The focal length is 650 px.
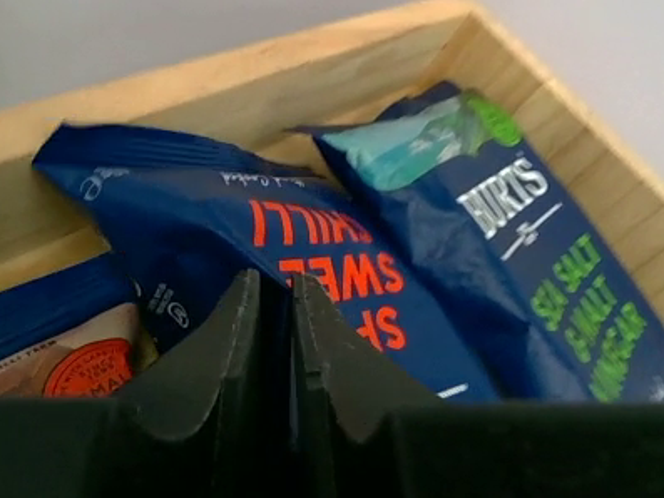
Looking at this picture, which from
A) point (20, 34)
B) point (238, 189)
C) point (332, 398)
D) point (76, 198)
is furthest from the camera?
point (20, 34)

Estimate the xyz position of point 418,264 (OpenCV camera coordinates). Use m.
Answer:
(0.029, 0.005, 0.223)

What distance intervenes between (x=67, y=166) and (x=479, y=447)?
14.6 cm

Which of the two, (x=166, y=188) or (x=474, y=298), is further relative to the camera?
(x=474, y=298)

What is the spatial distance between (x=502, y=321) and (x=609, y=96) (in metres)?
0.209

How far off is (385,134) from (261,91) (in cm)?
4.9

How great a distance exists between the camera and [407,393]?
0.082 meters

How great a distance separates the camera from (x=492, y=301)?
22.3 cm

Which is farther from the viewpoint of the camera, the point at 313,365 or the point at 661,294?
the point at 661,294

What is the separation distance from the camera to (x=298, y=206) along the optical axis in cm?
19.5

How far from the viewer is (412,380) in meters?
0.087

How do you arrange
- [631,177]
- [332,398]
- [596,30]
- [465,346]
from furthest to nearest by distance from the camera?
[596,30] → [631,177] → [465,346] → [332,398]

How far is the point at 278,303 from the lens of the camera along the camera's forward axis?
138 millimetres

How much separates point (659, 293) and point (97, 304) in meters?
0.260

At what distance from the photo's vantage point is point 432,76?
13.17 inches

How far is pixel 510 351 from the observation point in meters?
0.222

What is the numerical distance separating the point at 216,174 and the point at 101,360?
0.193 feet

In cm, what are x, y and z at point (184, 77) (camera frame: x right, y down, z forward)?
(-4.4, -5.2, 19.0)

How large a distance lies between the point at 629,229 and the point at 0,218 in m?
0.268

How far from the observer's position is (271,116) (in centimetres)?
23.9

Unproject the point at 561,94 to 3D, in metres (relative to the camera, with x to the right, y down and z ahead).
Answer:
(0.107, -0.073, 0.309)

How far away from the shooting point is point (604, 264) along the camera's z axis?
290 mm

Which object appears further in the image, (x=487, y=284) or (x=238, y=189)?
(x=487, y=284)
